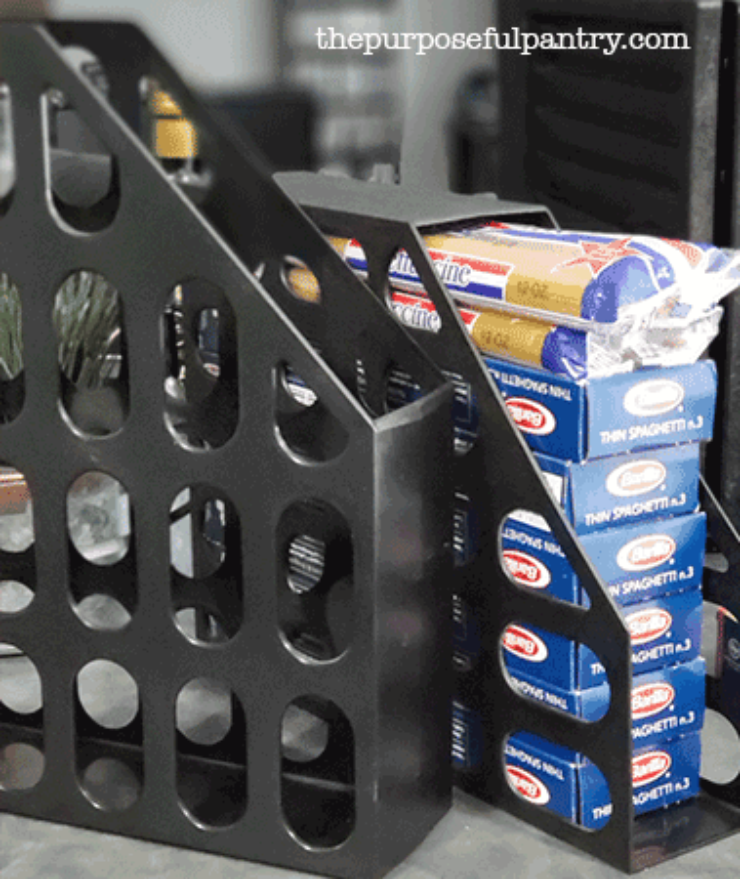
(1) At what distance from the camera does the barilla logo at pixel column 653, row 397 appear?
A: 119 cm
B: 69 cm
Solution: A: 119 cm
(2) what is distance of the blue pasta box at pixel column 586, row 409 to the camera
A: 116 cm
B: 67 cm
Solution: A: 116 cm
(3) What's the distance from my viewpoint to the spot at column 383, row 276?
A: 127 cm
B: 51 cm
C: 80 cm
Solution: A: 127 cm
(4) Are the camera and the spot at column 211, row 510 separated by more than 82 cm?
A: Yes
B: No
Solution: A: Yes
(5) Is the spot at column 660, row 407 more distant from the camera than 70 cm?
A: Yes
B: No
Solution: A: Yes
(6) Distance of the spot at column 498, row 723 from the lens?
A: 124 cm
B: 18 cm
C: 34 cm
D: 65 cm
Solution: A: 124 cm
